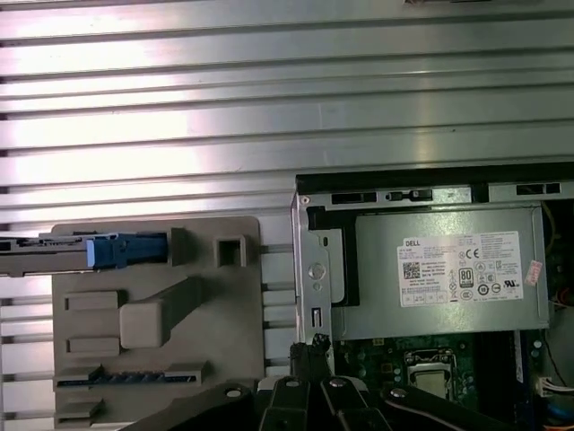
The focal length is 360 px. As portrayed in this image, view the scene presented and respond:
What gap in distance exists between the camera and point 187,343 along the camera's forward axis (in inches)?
14.43

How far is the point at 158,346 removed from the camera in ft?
0.755

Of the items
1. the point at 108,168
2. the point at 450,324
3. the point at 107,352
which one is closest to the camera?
the point at 450,324

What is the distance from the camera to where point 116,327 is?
363 millimetres

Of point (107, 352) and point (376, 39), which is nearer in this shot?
point (107, 352)

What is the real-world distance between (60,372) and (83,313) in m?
0.064

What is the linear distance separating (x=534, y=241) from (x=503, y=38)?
28.1 centimetres

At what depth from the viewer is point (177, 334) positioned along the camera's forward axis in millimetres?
366

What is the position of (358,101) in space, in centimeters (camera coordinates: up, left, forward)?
(12.7, -7.7, 38.1)

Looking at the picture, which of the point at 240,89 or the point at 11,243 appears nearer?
the point at 11,243

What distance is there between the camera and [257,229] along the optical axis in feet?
1.222

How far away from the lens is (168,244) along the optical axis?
33.2 cm

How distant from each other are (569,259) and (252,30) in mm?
395

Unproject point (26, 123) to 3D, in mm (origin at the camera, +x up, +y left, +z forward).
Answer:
(104, 282, 379)

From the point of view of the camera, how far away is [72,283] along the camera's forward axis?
364 mm

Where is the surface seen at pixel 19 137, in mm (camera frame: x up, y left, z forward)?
(88, 289, 379)

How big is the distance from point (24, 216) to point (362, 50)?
1.332 feet

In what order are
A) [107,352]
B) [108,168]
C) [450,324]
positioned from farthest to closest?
[108,168] → [107,352] → [450,324]

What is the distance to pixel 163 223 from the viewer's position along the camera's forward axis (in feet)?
1.219

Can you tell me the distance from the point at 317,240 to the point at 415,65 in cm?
28.0

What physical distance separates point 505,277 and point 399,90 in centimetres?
24.0

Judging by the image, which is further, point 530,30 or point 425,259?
point 530,30

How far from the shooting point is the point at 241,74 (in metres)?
0.381
